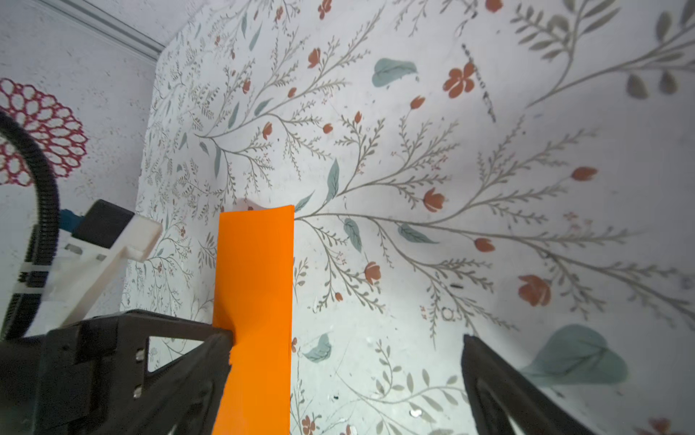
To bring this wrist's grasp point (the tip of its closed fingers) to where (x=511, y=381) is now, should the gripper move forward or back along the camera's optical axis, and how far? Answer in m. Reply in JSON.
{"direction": "back", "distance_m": 0.025}

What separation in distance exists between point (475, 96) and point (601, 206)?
2.69 inches

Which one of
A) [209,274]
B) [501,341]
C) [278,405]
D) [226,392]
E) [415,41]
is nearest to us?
[501,341]

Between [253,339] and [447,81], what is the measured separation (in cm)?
22.8

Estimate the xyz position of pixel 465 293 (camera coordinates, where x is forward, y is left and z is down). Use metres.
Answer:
(0.116, -0.057, 0.036)

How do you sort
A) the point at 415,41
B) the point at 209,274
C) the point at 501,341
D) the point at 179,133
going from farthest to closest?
1. the point at 179,133
2. the point at 209,274
3. the point at 415,41
4. the point at 501,341

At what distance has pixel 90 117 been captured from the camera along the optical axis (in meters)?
0.493

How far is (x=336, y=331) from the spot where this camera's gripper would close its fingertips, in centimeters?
6.8

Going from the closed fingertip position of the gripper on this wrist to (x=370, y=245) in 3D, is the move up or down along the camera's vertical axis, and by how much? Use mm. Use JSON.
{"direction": "up", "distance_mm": 31}

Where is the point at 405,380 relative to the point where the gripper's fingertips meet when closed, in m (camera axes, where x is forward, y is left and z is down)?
(0.034, -0.032, 0.033)

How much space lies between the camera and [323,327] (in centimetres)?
16.6

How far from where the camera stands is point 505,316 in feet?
0.346

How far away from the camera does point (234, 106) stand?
28.0 centimetres

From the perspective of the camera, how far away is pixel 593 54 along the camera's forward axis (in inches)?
3.83

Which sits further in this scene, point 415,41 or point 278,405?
point 278,405

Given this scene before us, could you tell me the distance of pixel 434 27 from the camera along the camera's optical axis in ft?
0.460

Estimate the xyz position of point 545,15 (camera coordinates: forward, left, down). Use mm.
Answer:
(108, -89, -82)

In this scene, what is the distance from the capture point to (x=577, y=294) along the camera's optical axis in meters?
0.093

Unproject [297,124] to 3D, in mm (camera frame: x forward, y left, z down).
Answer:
(207, 42, -69)

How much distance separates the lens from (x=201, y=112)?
1.108ft

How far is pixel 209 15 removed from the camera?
0.361 meters

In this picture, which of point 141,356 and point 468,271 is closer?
point 468,271

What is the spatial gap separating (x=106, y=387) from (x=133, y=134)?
0.580m

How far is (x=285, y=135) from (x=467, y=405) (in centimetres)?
21.0

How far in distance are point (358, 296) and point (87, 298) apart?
18.7 cm

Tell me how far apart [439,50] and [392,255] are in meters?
0.112

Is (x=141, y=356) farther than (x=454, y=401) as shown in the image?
Yes
